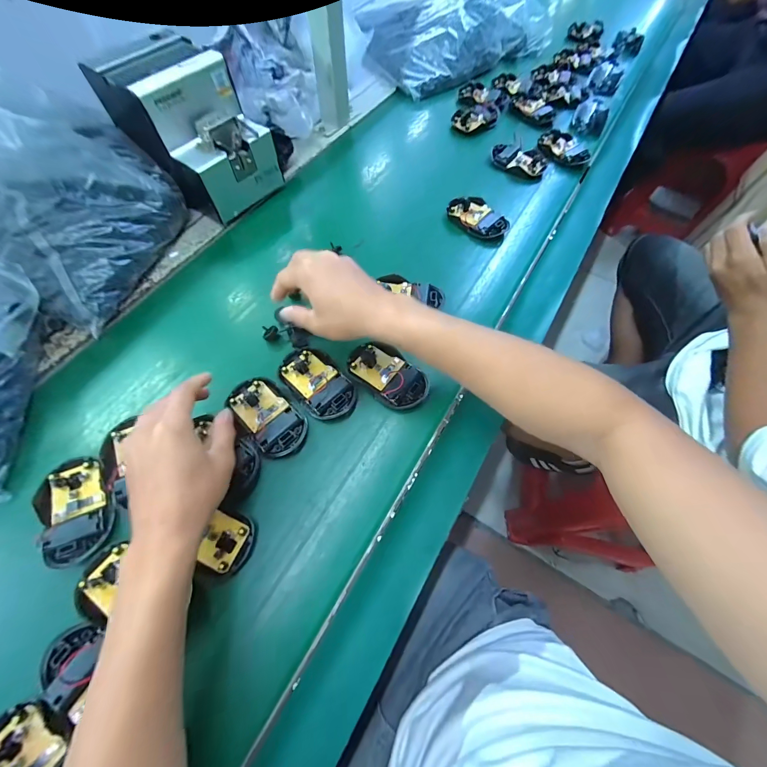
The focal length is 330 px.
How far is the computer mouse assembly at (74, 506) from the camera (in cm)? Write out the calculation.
Endpoints: (74, 459), (74, 565)
Real size: about 9.9 cm
Apparent size = 565 - 459 = 106 px
Depth = focal length * real size / apparent size = 330 * 9.9 / 106 = 30.8 cm
